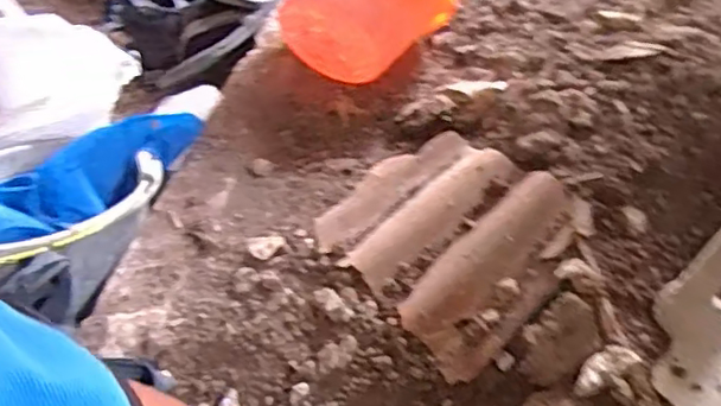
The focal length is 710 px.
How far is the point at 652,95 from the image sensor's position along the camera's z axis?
85.1 centimetres

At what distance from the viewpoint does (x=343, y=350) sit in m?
0.699

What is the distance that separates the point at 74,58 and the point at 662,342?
0.847m

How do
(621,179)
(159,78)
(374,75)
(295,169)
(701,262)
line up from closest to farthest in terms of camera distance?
(701,262) < (621,179) < (295,169) < (374,75) < (159,78)

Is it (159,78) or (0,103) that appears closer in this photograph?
(0,103)

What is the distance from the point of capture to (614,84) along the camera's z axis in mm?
862

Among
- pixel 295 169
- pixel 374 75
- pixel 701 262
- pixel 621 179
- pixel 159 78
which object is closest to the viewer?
pixel 701 262

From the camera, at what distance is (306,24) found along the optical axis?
3.258 feet

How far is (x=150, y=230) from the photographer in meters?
0.820

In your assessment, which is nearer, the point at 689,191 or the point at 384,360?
the point at 384,360

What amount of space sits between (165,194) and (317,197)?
18.7 cm

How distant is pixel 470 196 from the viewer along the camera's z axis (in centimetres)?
78.9

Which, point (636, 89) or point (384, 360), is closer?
point (384, 360)

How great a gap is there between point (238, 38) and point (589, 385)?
83.0cm

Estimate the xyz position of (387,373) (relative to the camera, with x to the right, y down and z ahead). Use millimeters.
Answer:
(26, 166, 692)

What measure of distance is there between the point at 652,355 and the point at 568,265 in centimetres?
12.9

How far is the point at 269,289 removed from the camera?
0.750 metres

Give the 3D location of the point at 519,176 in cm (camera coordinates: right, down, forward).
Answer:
(18.3, -3.1, 81.3)

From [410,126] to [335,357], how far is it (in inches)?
14.77

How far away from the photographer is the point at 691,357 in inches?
28.15

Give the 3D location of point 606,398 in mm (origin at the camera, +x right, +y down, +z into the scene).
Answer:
(225, 178, 646)

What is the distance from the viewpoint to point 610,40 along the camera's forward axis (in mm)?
948

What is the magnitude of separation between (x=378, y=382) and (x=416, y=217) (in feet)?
0.630
